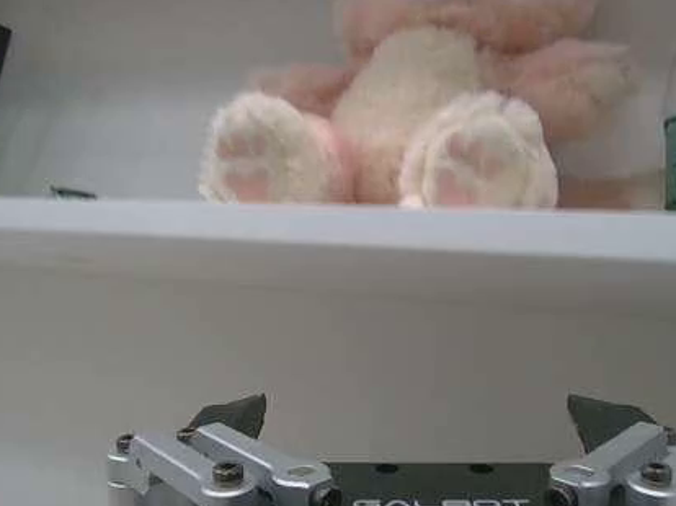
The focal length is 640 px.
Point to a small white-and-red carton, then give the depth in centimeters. no small white-and-red carton in this image
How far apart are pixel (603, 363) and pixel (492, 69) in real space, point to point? 21.8 cm
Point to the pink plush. (420, 71)
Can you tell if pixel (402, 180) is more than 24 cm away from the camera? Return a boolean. true
